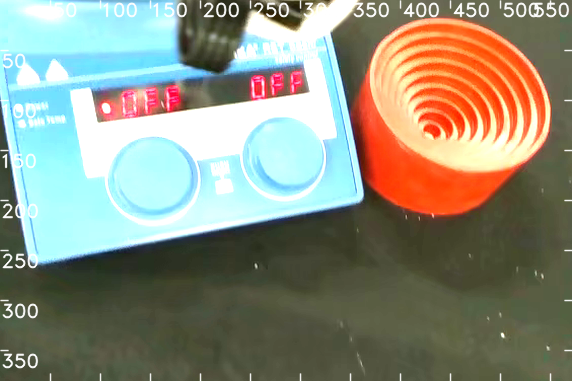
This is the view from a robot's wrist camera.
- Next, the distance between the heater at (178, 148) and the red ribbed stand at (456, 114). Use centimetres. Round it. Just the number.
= 16
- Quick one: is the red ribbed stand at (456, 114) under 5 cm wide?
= nope
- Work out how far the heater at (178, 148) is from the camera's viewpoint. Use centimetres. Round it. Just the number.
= 29
